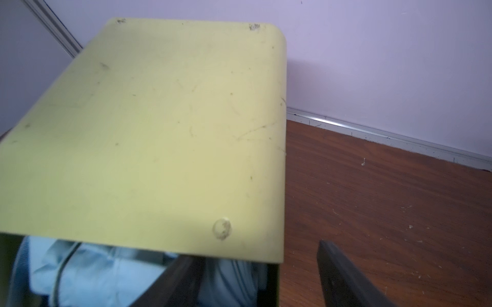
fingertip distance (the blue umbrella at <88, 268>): 0.08 m
